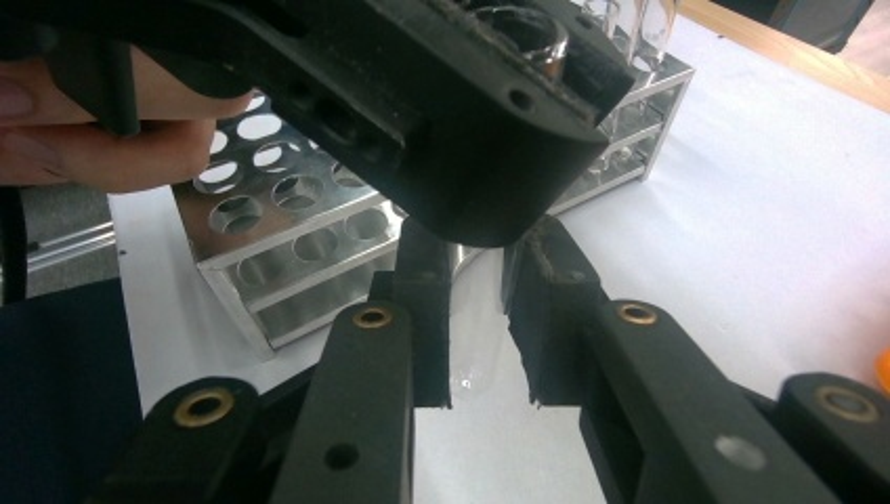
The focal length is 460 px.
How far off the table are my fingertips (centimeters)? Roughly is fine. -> roughly 10 cm
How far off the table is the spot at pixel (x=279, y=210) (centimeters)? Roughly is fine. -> roughly 7 cm
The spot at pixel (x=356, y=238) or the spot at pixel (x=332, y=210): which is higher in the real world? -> the spot at pixel (x=332, y=210)
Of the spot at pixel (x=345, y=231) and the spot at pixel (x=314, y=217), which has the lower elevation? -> the spot at pixel (x=345, y=231)
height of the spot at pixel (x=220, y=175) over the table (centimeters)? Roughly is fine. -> roughly 7 cm
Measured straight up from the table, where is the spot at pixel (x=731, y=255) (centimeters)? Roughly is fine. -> roughly 0 cm
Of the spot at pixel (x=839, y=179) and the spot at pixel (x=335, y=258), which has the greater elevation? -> the spot at pixel (x=335, y=258)
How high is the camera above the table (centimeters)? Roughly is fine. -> roughly 19 cm
